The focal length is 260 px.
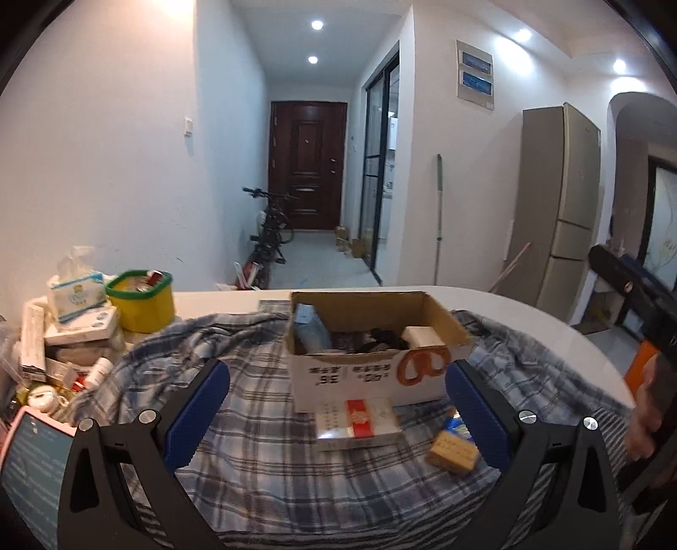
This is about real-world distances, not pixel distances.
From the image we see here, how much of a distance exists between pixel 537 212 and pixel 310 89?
365.6cm

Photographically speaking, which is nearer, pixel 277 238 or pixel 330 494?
pixel 330 494

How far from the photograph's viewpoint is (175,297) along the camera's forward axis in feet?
1.70

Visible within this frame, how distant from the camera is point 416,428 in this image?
262 millimetres

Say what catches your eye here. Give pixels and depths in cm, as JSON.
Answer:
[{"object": "cardboard box", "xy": [372, 360], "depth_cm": 25.9}, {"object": "red-and-white pack", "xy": [358, 419], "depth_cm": 24.9}]

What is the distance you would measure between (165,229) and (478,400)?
1.23 meters

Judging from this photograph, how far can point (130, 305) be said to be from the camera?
1.130 ft

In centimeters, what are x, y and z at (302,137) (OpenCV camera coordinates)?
(-56.6, -233.1, 359.9)

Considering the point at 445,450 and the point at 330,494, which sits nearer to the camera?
the point at 330,494

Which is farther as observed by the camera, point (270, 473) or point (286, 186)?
point (286, 186)

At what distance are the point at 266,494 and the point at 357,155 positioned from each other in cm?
361.9

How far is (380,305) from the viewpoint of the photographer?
378 millimetres

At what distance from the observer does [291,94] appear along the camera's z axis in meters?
3.23

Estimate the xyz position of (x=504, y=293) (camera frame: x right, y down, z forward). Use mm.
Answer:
(1344, 61, 1797)

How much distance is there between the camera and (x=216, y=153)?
1.48 metres

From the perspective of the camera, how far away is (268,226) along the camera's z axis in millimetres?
2335

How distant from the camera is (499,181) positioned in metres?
1.52

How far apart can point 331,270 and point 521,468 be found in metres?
2.72
